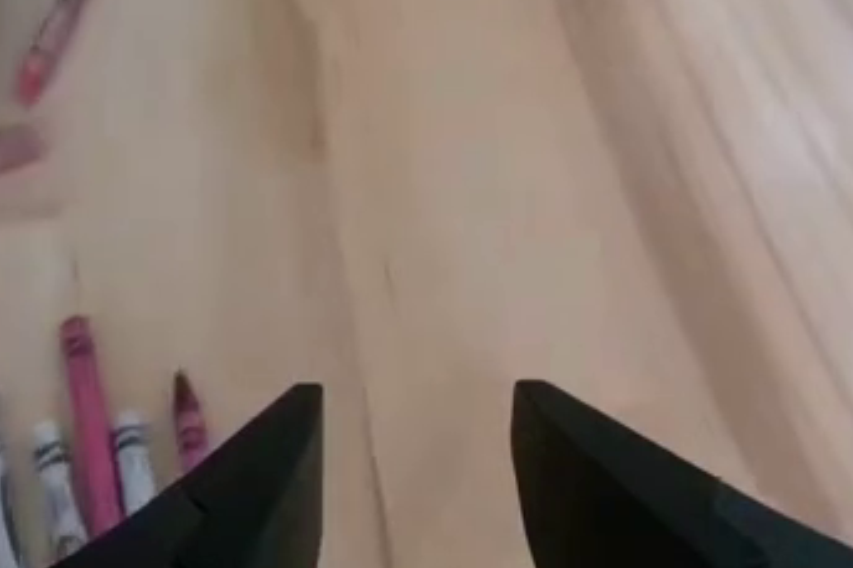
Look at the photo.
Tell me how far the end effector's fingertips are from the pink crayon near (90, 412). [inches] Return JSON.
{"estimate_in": 5.7}

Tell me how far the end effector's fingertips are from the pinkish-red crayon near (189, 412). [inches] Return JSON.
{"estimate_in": 5.3}

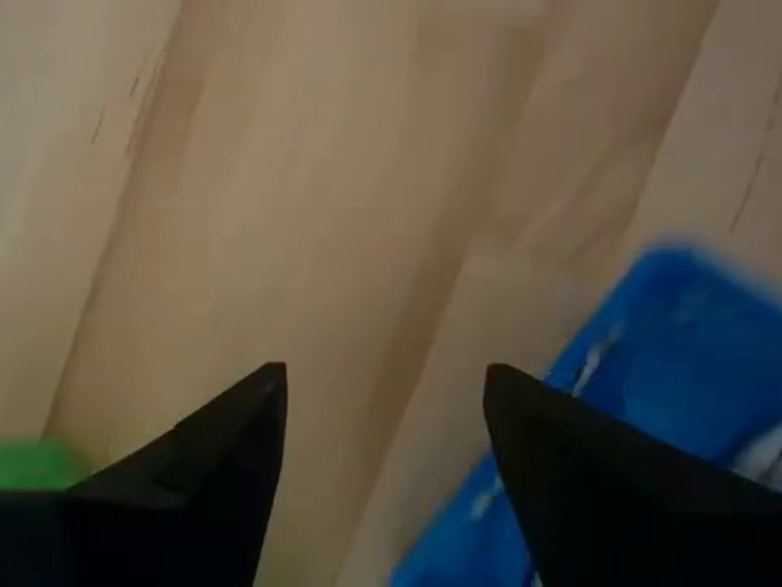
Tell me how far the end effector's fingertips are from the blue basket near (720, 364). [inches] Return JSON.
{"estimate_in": 4.8}

